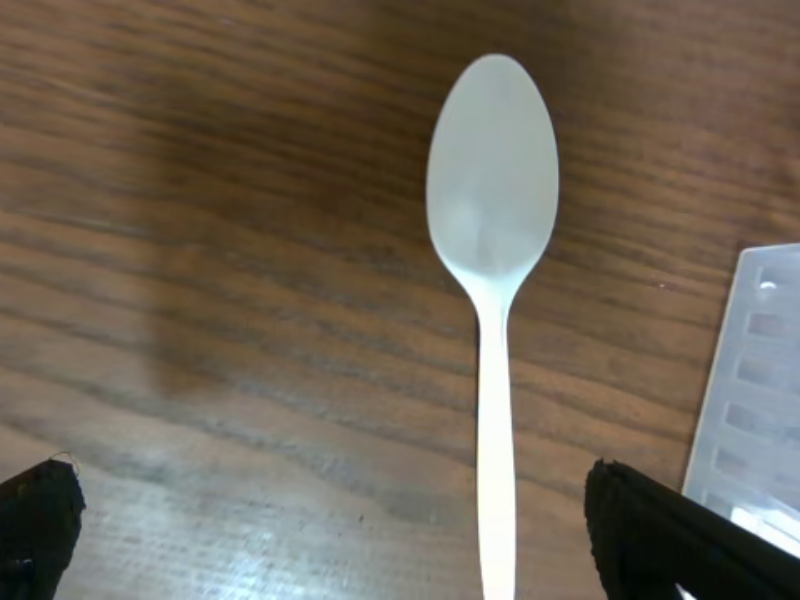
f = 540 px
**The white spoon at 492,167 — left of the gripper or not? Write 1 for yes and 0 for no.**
0

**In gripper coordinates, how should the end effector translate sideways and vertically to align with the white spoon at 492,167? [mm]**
Move the gripper 45 millimeters to the right and 41 millimeters up.

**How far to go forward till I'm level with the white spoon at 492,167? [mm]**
That'd be 75 millimeters.

